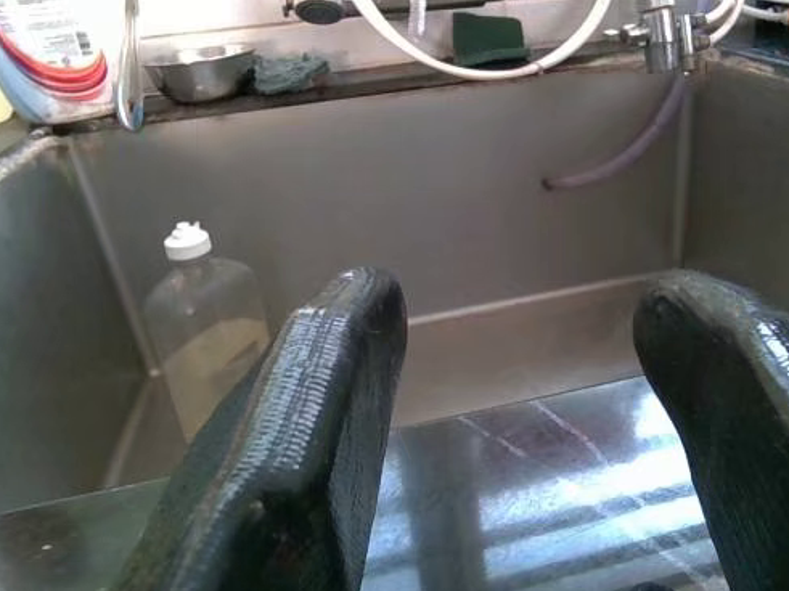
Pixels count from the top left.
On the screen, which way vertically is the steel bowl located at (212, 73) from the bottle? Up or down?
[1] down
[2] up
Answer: [2] up
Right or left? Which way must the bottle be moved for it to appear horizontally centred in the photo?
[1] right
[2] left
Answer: [1] right
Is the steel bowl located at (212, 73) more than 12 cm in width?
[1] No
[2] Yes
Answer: [1] No
